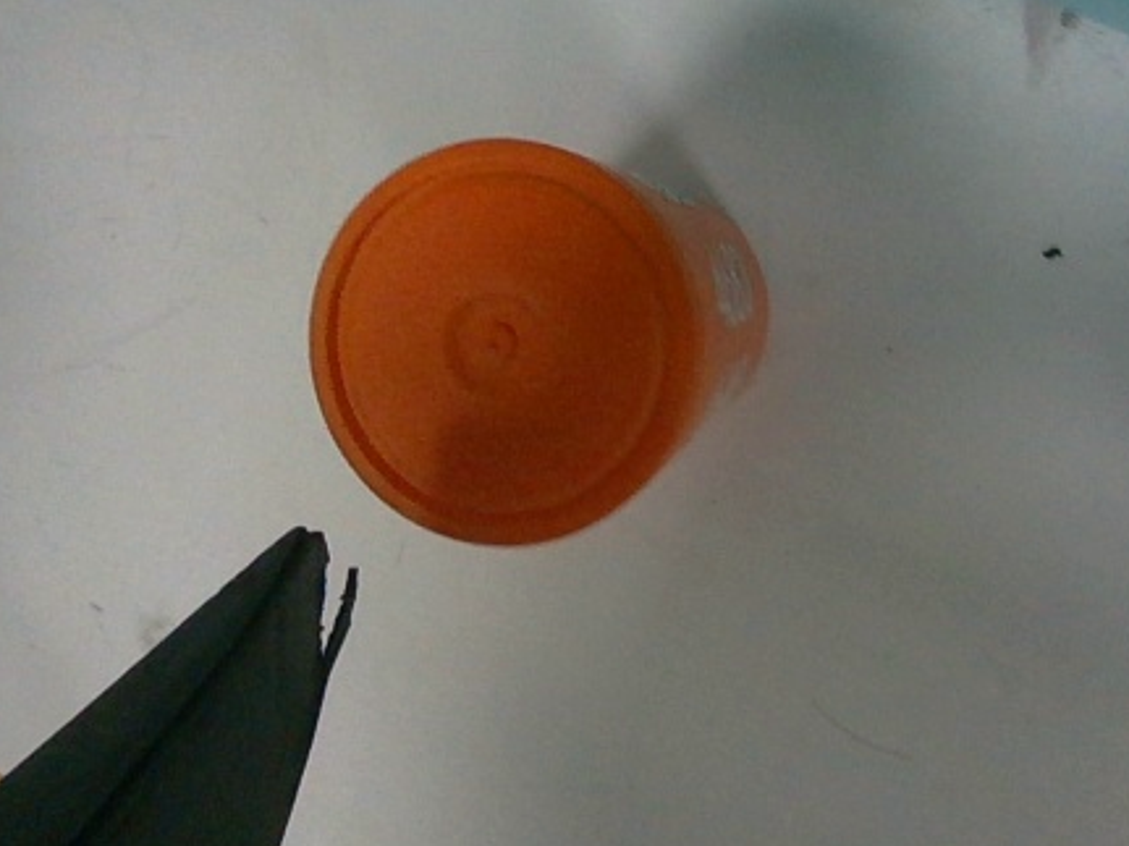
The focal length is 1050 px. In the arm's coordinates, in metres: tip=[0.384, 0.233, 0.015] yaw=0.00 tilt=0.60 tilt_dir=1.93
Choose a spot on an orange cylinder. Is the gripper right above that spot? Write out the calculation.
Orange cylinder: at (535, 318)
Going straight down, the gripper lands at: (779, 444)
Error right in the picture ≈ -0.020 m
Error up in the picture ≈ 0.021 m
Picture right, in the arm's axes = (cos(yaw), sin(yaw)) = (cos(0.00), sin(0.00)) = (1.000, 0.000)
Picture up, in the arm's axes = (-sin(yaw), cos(yaw)) = (0.000, 1.000)
Move = error right × picture right + error up × picture up = -0.020 × (1.000, 0.000) + 0.021 × (0.000, 1.000) = (-0.020, 0.021) m
Target = tip + move = (0.384, 0.233) + (-0.020, 0.021) = (0.364, 0.254) m
Distance to move = √((-0.020)² + 0.021²) = 0.029 m
Lined up (within 0.02 m)? 0.029 ≥ 0.02, so no
